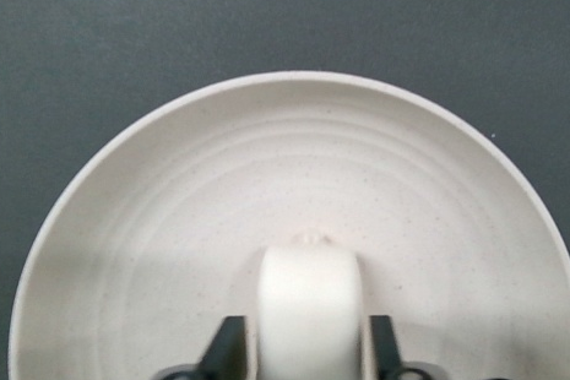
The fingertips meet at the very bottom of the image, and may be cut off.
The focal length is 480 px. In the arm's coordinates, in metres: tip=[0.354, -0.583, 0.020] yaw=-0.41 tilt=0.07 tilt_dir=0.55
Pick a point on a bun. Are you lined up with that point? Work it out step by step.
Bun: at (310, 313)
Spot straight below the gripper: (308, 362)
Error right in the picture ≈ 0.001 m
Error up in the picture ≈ 0.019 m
Picture right, in the arm's axes = (cos(yaw), sin(yaw)) = (cos(-0.41), sin(-0.41)) = (0.917, -0.399)
Picture up, in the arm's axes = (-sin(yaw), cos(yaw)) = (0.399, 0.917)
Move = error right × picture right + error up × picture up = 0.001 × (0.917, -0.399) + 0.019 × (0.399, 0.917) = (0.008, 0.017) m
Target = tip + move = (0.354, -0.583) + (0.008, 0.017) = (0.362, -0.566) m
Distance to move = √(0.008² + 0.017²) = 0.019 m
Lined up (within 0.02 m)? 0.019 < 0.02, so yes
